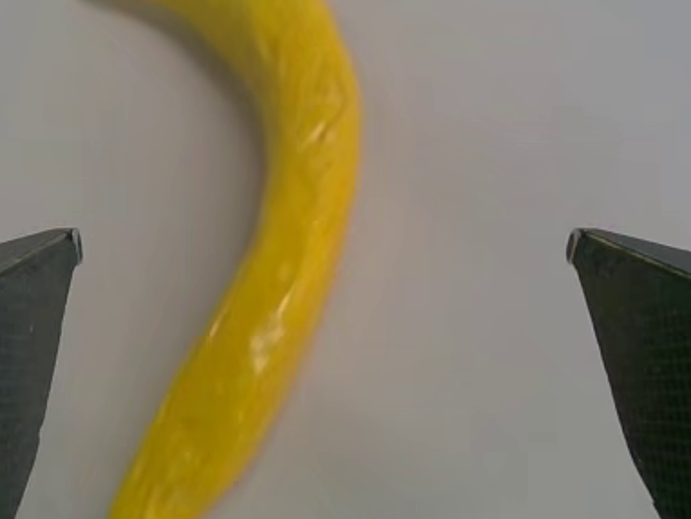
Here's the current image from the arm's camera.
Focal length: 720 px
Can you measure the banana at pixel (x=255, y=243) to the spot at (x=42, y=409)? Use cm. 8.6
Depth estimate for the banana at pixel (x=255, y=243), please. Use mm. 168
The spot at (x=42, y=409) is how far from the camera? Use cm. 8.7
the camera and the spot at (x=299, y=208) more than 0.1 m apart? Yes.
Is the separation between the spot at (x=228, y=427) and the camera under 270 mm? Yes.
